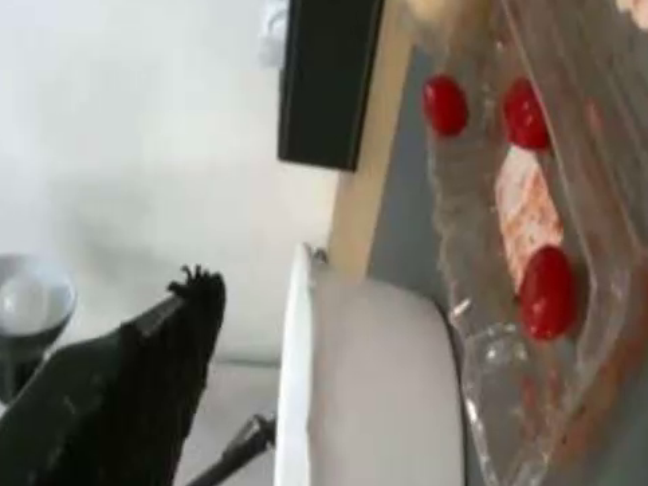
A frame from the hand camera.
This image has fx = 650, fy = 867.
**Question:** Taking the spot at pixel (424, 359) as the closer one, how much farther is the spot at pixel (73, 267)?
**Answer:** About 65.5 centimeters.

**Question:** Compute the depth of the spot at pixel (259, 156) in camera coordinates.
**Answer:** About 93.8 centimeters.

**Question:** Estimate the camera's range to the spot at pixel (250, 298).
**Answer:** About 108.0 centimeters.

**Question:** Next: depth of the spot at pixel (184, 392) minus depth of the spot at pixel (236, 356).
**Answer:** About -103.8 centimeters.

